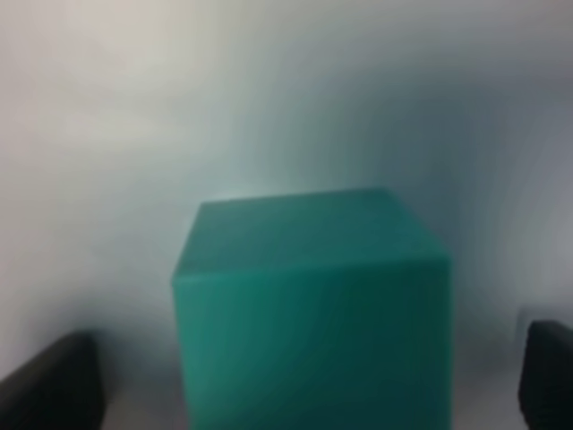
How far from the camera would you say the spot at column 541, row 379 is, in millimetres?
109 mm

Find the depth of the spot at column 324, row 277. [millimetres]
78 mm

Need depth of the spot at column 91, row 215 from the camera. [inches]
4.3 in

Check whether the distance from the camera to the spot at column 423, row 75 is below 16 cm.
Yes

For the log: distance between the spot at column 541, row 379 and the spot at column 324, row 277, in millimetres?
61 mm

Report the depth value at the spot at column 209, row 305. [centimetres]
7.7 cm

